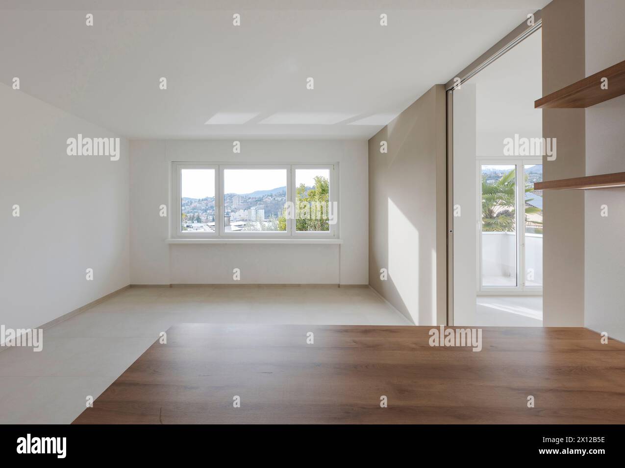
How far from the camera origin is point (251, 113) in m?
4.39

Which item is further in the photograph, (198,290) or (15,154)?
(198,290)

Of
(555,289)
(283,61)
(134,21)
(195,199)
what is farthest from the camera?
(195,199)

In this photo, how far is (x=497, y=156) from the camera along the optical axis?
553 cm

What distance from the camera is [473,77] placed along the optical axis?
3.12m

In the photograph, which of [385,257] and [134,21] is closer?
[134,21]

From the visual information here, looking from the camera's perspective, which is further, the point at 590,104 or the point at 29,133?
the point at 29,133

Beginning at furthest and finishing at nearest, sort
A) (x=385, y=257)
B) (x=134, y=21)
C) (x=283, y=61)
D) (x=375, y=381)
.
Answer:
1. (x=385, y=257)
2. (x=283, y=61)
3. (x=134, y=21)
4. (x=375, y=381)

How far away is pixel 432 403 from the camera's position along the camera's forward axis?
2.93ft

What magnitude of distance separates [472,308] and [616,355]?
88.6 inches

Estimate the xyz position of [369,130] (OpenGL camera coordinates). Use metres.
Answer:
(0.86, 1.57, -5.35)

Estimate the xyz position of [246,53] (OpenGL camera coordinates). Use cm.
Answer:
(-52, 142, -278)

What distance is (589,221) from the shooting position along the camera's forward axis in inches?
64.3

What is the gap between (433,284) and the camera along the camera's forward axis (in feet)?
11.6

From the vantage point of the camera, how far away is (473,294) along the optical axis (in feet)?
11.2

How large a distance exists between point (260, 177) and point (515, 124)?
4.04 metres

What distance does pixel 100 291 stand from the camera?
16.7ft

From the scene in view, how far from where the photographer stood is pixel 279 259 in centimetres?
613

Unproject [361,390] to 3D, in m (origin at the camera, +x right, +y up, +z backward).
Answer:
(0.13, -0.42, -0.95)

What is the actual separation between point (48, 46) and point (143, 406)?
298cm

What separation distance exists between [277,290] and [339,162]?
2.42 meters

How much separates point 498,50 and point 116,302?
213 inches

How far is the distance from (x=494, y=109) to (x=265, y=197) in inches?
146
